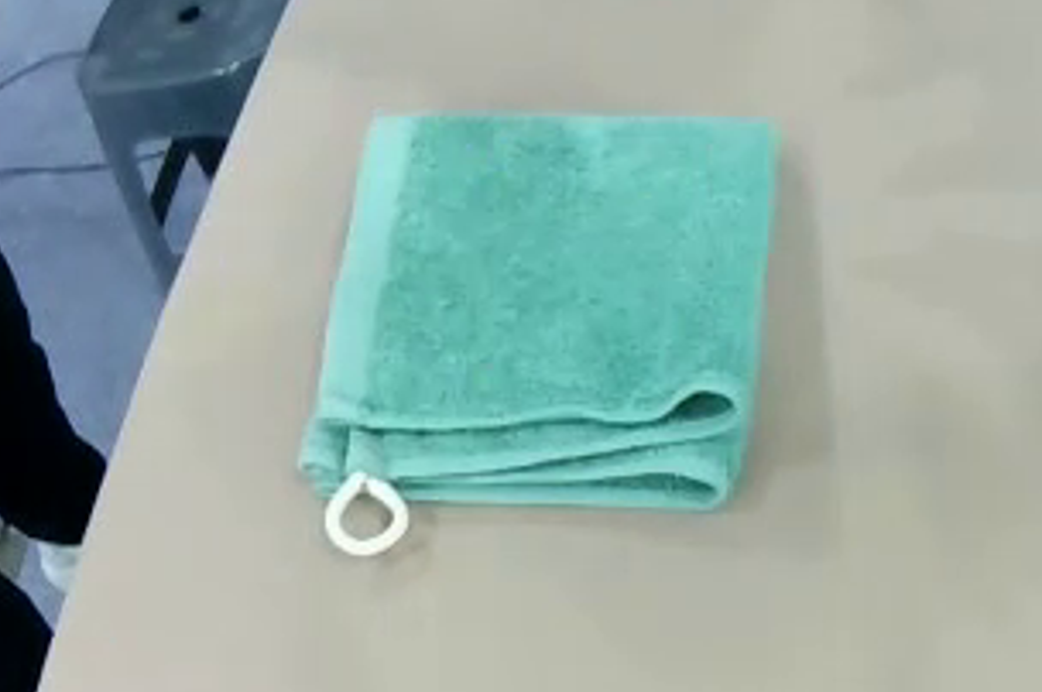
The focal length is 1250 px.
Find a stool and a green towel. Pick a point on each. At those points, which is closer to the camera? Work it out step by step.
Stool: pixel (186, 25), depth ≈ 136.3 cm
Green towel: pixel (546, 316), depth ≈ 49.3 cm
Depths: 49.3 < 136.3
Closer to the camera: green towel
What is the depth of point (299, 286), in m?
0.523
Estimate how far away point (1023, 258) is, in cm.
48.2
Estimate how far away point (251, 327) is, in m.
0.516
